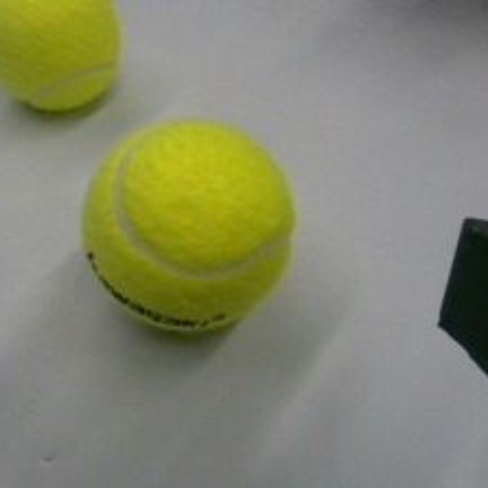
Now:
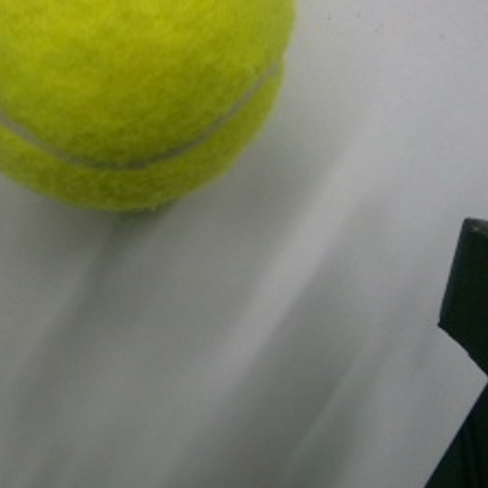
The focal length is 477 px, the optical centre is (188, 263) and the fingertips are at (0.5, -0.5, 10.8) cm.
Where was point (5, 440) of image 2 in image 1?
out of view
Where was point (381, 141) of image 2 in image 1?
[367, 318]
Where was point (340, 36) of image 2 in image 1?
[329, 258]
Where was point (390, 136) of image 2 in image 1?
[373, 316]
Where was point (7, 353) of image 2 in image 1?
[69, 458]
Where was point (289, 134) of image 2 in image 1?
[300, 312]
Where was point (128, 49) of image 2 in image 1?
[209, 203]
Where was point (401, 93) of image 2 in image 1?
[376, 290]
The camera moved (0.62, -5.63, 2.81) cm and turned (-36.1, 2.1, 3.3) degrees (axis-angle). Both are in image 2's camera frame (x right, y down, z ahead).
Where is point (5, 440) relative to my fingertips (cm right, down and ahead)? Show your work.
Same point in image 1: out of view, so can't triangulate
Depth: about 12.0 cm
Right of the camera = (x - centre x) * depth / focal length = (5 - 188) * 12.0 / 477 = -4.6 cm
Down from the camera = (y - centre y) * depth / focal length = (440 - 263) * 12.0 / 477 = 4.5 cm
Offset = (right, down, depth) - fingertips = (-4.6, 4.5, 12.0) - (0.5, -0.5, 10.8) = (-5.1, 5.0, 1.2) cm
Between the fingers? no
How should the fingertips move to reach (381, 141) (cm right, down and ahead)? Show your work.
Same point in image 1: (367, 318)
Lens distortion: small
Without the rotation = (367, 318) rotated by (36.1, -2.1, -3.3) degrees = (365, -18)
Parallax in y = -18 - 141 = -159 px
Pixels from centre = -18 - 263 = -281 px
Depth = (focal length * move down - pixels from centre * move ahead) / parallax = (477 * (-5.63) - (-281) * 2.81) / (-159) = (-2685.51 - (-789.61)) / (-159) = -1895.9 / (-159) = 11.9 cm
Right of the camera = (x - centre x) * depth / focal length = (381 - 188) * 11.9 / 477 = 4.8 cm
Down from the camera = (y - centre y) * depth / focal length = (141 - 263) * 11.9 / 477 = -3.0 cm
Offset = (right, down, depth) - fingertips = (4.8, -3.0, 11.9) - (0.5, -0.5, 10.8) = (4.3, -2.5, 1.1) cm
Between the fingers? no
